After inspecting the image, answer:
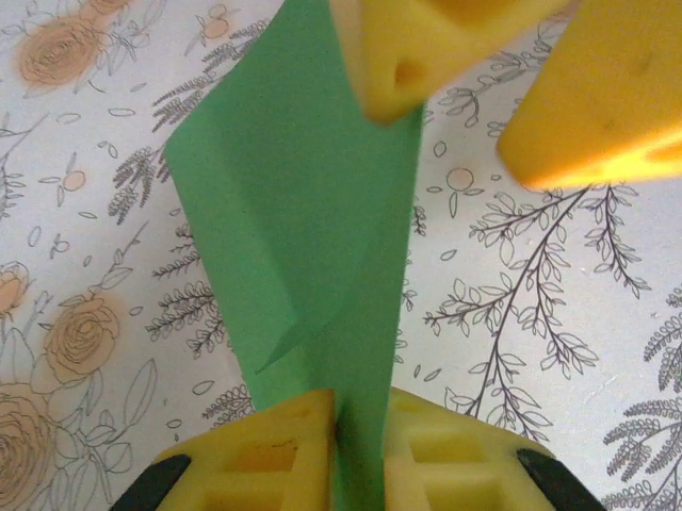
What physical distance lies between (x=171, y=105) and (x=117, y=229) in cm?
5.7

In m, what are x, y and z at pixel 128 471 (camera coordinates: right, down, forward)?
(-0.064, 0.064, 0.122)

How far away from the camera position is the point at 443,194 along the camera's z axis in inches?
5.51

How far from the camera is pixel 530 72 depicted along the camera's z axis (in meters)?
0.153

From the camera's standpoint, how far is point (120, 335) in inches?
5.42

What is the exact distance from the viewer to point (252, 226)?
0.130 meters

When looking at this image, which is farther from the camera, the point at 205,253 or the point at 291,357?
the point at 205,253

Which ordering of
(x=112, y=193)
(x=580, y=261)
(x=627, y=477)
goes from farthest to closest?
1. (x=112, y=193)
2. (x=580, y=261)
3. (x=627, y=477)

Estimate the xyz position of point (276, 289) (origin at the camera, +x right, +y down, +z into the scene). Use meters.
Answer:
(-0.021, 0.010, 0.126)

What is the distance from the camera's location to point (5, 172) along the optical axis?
0.560 ft

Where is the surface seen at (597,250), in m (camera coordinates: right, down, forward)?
(0.077, -0.002, 0.126)

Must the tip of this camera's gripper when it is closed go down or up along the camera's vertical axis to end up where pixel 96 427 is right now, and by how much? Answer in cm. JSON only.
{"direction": "down", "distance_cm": 1.9}

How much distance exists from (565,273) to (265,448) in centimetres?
10.1

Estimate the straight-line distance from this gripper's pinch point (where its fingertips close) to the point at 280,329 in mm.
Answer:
39

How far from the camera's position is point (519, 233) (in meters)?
0.131

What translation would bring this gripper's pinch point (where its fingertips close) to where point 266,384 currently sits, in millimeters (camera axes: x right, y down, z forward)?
(-25, 4, 29)

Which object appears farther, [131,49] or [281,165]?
[131,49]

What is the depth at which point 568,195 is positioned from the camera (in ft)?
0.438

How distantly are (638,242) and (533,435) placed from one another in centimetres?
6.7

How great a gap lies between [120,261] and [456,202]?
0.392 ft

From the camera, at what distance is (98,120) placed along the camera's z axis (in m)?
0.174

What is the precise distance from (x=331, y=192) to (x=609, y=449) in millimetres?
98

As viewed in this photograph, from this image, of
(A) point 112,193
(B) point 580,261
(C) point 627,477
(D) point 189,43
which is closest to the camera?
(C) point 627,477

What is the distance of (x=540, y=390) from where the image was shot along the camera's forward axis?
0.115 m

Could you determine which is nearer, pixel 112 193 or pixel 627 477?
pixel 627 477

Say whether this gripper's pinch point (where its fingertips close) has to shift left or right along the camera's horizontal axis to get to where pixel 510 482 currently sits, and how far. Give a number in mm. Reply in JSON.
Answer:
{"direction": "right", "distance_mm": 21}

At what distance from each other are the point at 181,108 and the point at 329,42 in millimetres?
90
